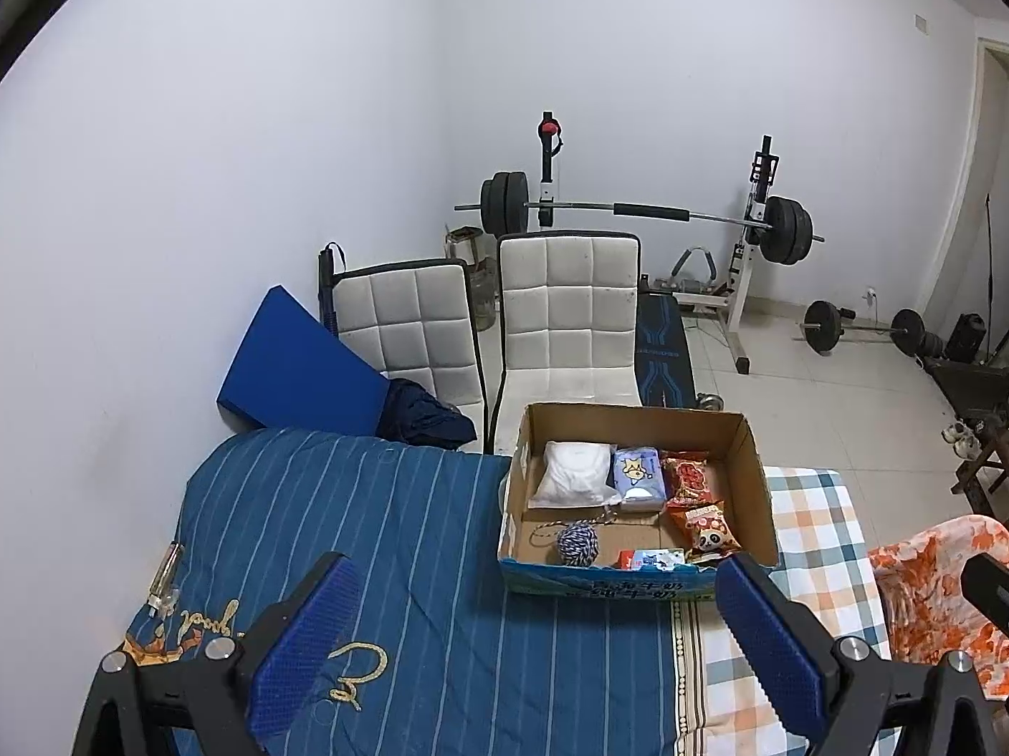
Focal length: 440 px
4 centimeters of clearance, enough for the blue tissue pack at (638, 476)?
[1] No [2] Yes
[1] No
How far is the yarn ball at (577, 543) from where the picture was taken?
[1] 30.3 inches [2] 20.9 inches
[2] 20.9 inches
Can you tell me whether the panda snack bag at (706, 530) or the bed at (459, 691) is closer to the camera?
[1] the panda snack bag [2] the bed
[2] the bed
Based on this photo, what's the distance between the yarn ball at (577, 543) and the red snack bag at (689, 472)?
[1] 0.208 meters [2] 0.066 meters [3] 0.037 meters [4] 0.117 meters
[1] 0.208 meters
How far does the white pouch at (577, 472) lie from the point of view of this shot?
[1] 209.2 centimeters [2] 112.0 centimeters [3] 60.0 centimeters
[3] 60.0 centimeters
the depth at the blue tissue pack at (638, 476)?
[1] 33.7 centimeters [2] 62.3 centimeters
[2] 62.3 centimeters
